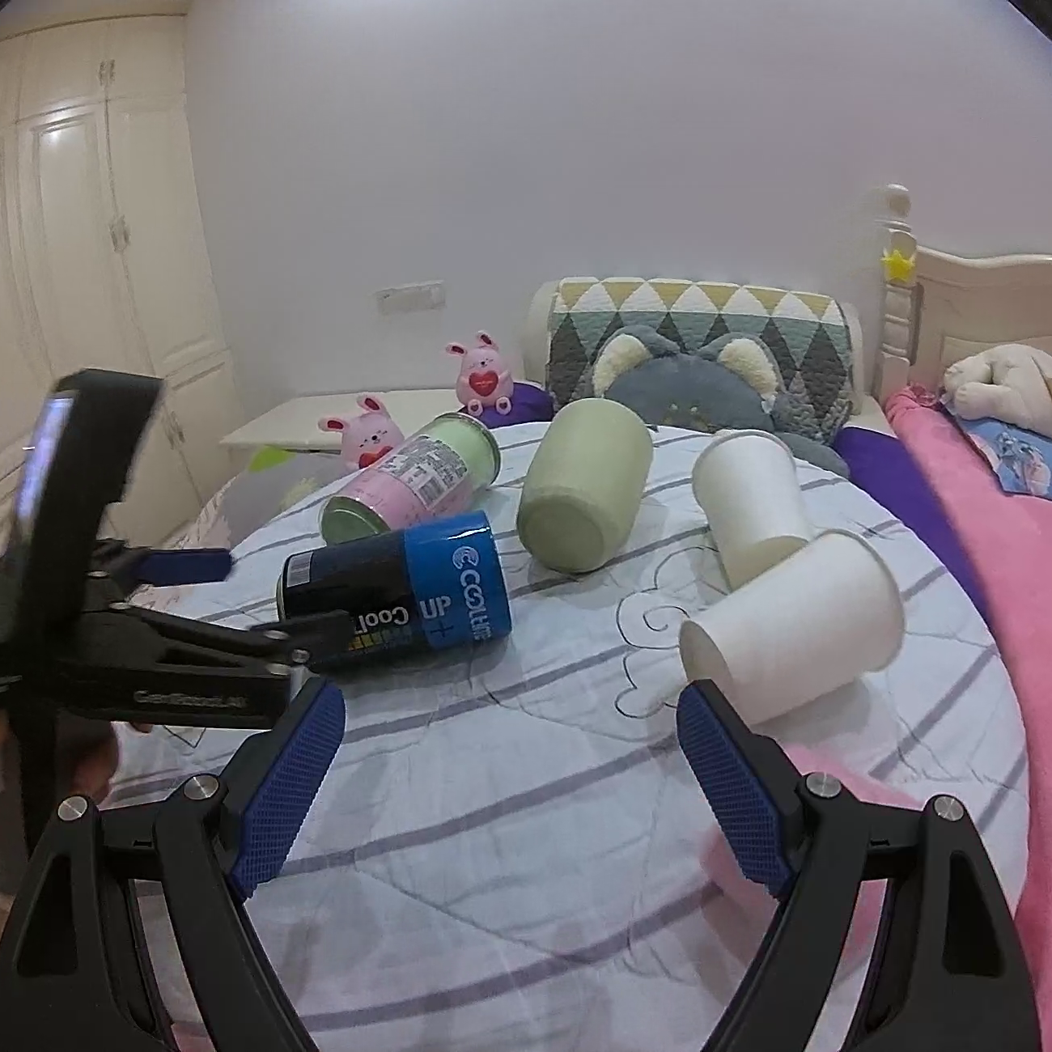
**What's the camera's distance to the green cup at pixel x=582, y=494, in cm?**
I'd say 26.3 centimeters.

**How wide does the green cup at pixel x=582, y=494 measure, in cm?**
I'd estimate 6.8 centimeters.

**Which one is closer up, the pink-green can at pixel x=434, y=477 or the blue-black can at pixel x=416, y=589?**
It looks like the blue-black can is nearer.

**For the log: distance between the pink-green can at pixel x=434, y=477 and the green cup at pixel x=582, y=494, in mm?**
About 96 millimeters, straight-line.

